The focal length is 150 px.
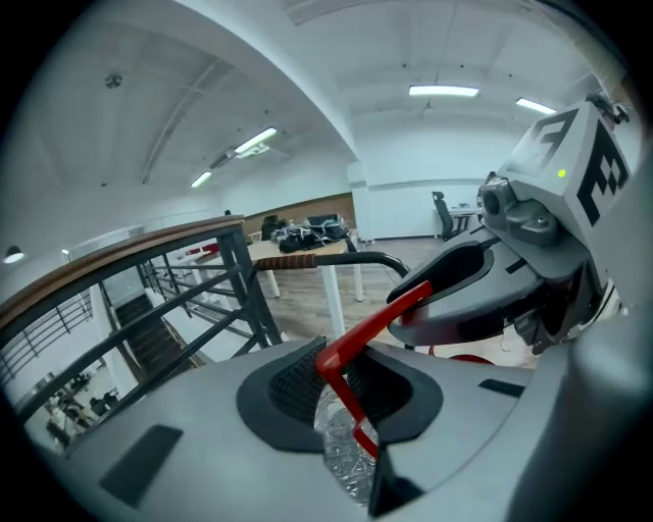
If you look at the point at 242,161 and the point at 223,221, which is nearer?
the point at 223,221

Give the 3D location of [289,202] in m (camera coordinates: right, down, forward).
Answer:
(-1.352, -1.829, 4.586)

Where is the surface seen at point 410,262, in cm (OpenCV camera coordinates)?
(126.9, 3.1, 236.5)

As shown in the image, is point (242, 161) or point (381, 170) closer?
point (381, 170)

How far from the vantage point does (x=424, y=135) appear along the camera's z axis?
2.701m

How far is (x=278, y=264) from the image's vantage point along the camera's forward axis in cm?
41.2

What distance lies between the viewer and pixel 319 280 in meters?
2.280

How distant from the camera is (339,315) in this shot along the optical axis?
2.788 ft

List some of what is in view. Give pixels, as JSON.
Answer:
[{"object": "red handle", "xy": [369, 326]}]

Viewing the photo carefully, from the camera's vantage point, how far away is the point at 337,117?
1.867 m

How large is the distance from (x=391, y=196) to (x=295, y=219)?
291.6 centimetres

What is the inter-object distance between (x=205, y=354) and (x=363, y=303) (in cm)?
198.5

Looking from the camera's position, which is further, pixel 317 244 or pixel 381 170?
pixel 381 170

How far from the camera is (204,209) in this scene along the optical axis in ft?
15.544

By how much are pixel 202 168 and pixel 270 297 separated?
5302 millimetres

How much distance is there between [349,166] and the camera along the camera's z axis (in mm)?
3458

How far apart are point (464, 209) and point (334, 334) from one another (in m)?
3.961

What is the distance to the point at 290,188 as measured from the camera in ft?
14.398
